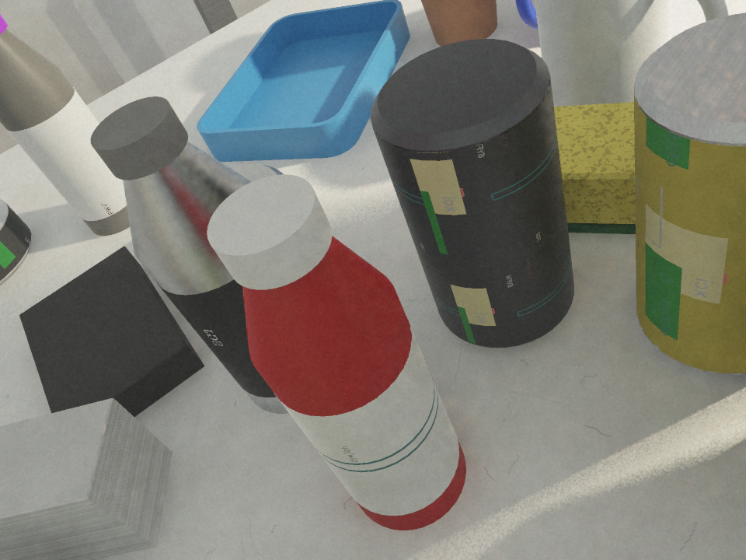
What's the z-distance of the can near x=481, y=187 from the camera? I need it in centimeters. 22.6 cm
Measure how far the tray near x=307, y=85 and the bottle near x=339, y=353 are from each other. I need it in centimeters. 38.3 cm
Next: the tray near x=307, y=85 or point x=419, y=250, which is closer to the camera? Point x=419, y=250
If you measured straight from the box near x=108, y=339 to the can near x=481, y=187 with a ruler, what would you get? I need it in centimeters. 23.3 cm
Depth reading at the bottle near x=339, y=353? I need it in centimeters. 17.8 cm
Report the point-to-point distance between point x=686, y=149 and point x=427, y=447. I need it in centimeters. 12.6 cm
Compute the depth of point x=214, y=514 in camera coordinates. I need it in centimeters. 28.6 cm
